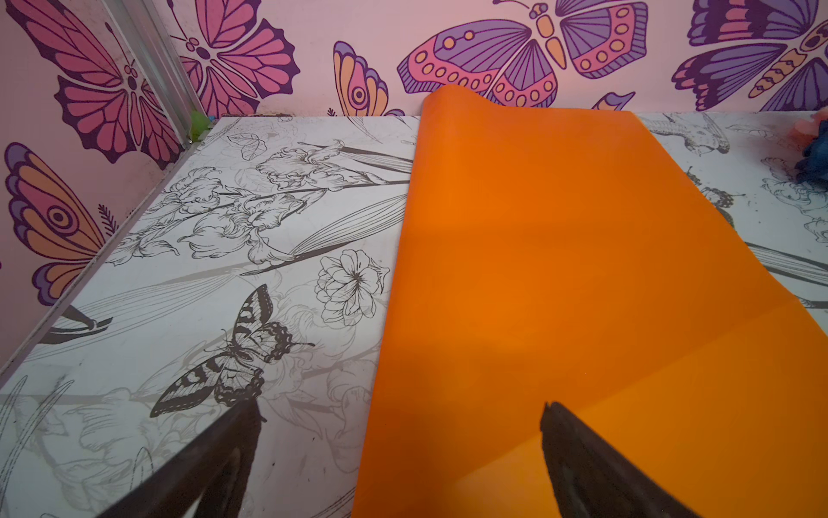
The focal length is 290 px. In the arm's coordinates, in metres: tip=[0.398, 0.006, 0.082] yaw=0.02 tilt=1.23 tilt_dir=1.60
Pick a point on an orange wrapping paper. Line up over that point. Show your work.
Orange wrapping paper: at (582, 288)
Spot straight below the gripper: (397, 464)
Offset right in the picture ≈ 0.130 m
Offset up in the picture ≈ 0.093 m
Picture right, in the arm's axes = (cos(yaw), sin(yaw)) = (cos(0.02), sin(0.02)) = (1.000, 0.020)
Picture up, in the arm's axes = (-sin(yaw), cos(yaw)) = (-0.020, 1.000)
Move = offset right × picture right + offset up × picture up = 0.130 × (1.000, 0.020) + 0.093 × (-0.020, 1.000) = (0.128, 0.096) m
New position = tip + move = (0.398, 0.006) + (0.128, 0.096) = (0.526, 0.102) m
Distance to move = √(0.128² + 0.096²) = 0.160 m
Lined up before moving (within 0.02 m)? 0.160 ≥ 0.02, so no
